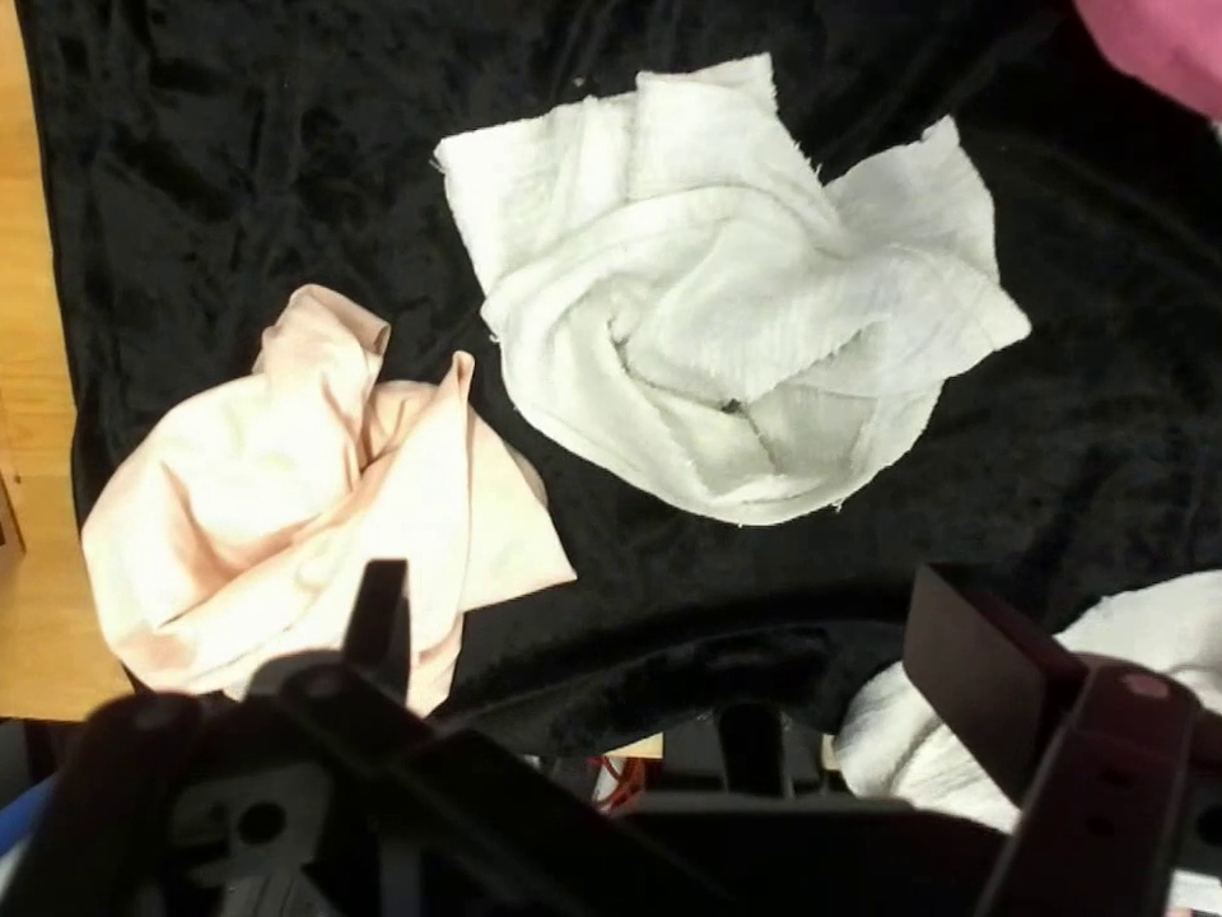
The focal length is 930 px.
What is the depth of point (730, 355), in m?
0.352
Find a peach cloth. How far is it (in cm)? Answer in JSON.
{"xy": [280, 511], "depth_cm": 39.9}
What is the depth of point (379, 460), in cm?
40.9
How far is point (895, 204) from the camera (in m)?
0.377
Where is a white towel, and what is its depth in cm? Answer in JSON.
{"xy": [723, 320], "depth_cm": 35.5}
